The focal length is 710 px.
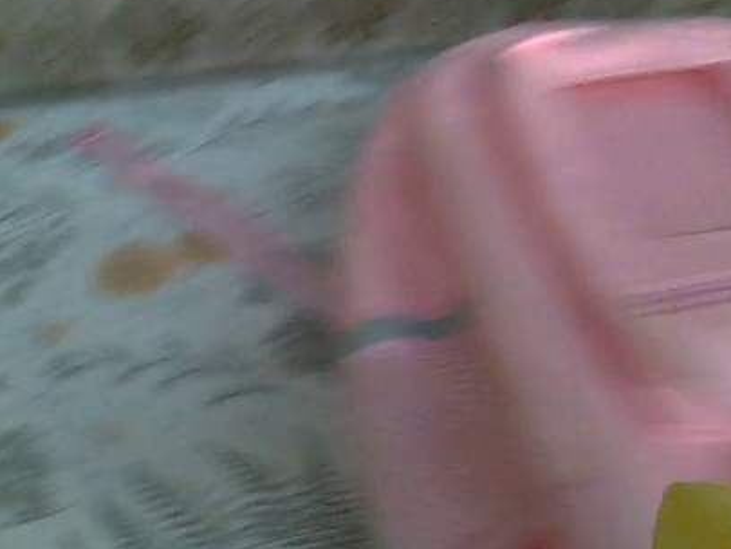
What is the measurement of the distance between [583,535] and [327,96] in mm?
356

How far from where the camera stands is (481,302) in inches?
8.35

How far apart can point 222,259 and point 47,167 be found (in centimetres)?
13.5

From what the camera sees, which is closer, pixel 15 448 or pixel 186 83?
pixel 15 448

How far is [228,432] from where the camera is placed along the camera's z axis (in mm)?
306

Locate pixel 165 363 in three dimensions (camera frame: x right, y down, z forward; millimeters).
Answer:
(-95, 42, 326)

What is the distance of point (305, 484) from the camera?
0.963ft

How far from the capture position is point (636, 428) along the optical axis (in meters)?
0.18

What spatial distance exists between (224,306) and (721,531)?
0.29m

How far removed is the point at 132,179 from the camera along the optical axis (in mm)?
404

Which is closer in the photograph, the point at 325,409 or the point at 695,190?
the point at 695,190

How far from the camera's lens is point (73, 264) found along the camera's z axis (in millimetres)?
361

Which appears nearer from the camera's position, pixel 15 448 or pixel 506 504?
pixel 506 504

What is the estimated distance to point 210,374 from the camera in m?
0.32

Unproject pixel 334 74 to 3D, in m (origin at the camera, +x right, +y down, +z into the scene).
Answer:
(-0.022, -0.139, 0.486)

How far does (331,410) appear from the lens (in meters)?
0.32

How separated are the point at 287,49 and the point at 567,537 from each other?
16.55 inches

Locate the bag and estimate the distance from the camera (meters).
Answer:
(612, 318), 0.194 meters
